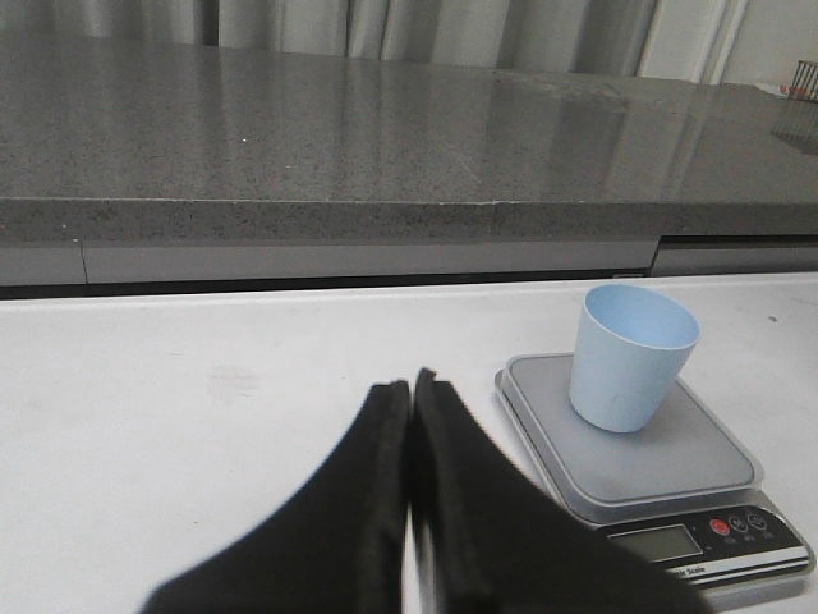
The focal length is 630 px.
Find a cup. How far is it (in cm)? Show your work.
Position in the image: (609, 380)
Opposite edges: (613, 430), (648, 290)
Span in pixels = √((648 - 613)² + (430 - 290)²) = 144 px
Actual span ≈ 10.1 cm
Depth = focal length × actual span / span in pixels = 630 × 10.1 / 144 = 44.2 cm
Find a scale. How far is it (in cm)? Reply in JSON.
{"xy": [669, 489], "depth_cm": 40.0}
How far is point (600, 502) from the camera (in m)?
0.39
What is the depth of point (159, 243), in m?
0.56
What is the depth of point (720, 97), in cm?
119.4
